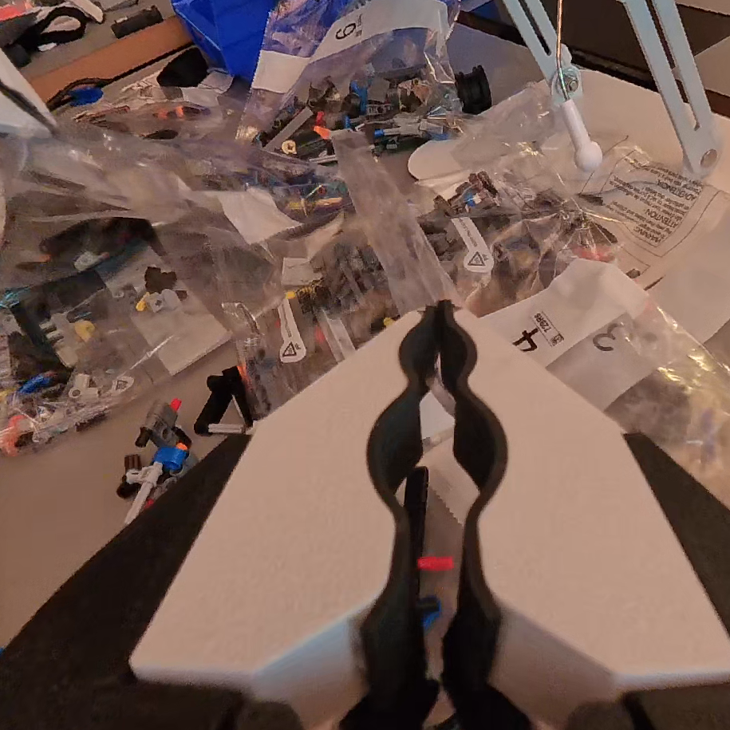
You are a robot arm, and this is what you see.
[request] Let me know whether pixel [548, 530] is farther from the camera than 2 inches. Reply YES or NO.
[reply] YES
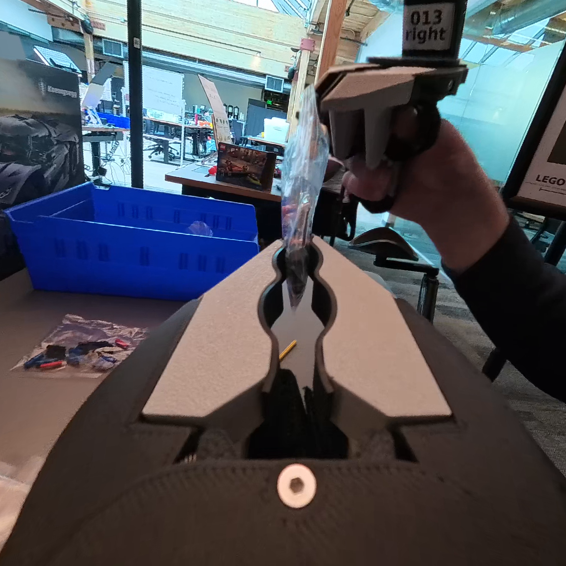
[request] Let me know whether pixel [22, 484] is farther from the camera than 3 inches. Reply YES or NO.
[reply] YES
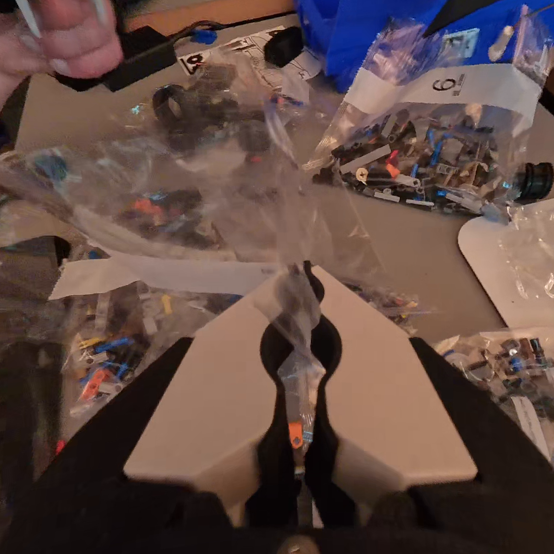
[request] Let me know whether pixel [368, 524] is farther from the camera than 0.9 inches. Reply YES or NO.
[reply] YES
